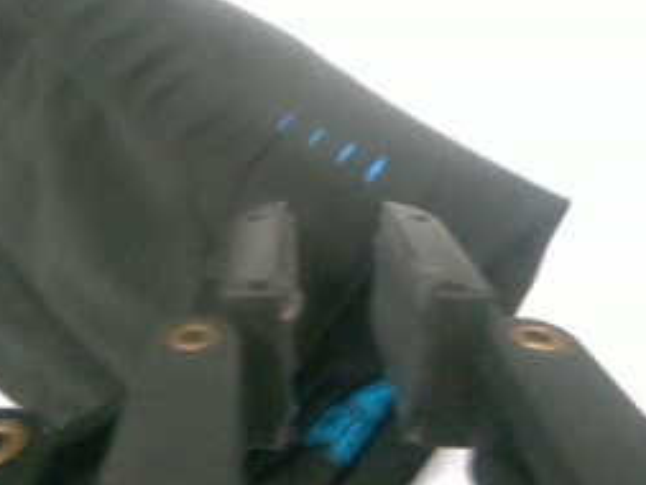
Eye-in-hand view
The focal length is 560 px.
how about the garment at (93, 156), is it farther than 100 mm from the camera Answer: Yes.
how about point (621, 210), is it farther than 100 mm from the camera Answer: Yes.
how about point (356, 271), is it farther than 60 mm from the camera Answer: Yes.
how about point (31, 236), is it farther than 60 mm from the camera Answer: Yes.
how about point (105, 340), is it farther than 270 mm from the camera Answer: No.
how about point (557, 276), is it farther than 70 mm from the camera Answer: Yes.
